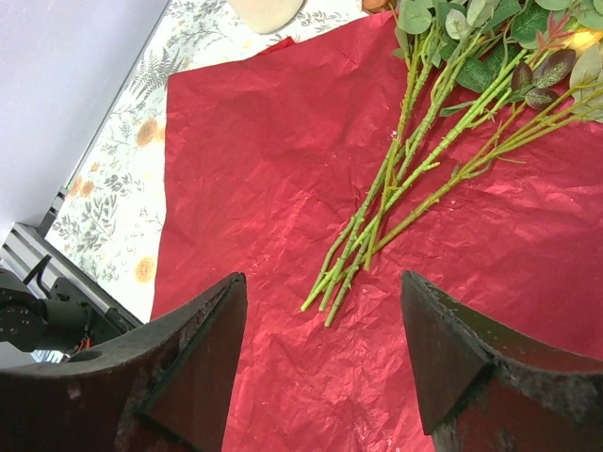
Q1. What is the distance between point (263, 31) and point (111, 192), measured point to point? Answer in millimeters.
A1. I get 327 mm.

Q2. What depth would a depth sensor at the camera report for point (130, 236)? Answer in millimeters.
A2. Approximately 579 mm.

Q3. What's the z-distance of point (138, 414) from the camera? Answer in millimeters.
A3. It's about 66 mm away.

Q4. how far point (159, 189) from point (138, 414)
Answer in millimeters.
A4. Estimated: 546 mm.

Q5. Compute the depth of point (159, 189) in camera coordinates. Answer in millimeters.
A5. 578 mm.

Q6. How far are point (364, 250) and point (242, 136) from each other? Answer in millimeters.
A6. Roughly 227 mm in a straight line.

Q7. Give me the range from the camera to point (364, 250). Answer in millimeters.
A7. Maybe 374 mm.

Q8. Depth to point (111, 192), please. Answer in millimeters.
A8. 634 mm.

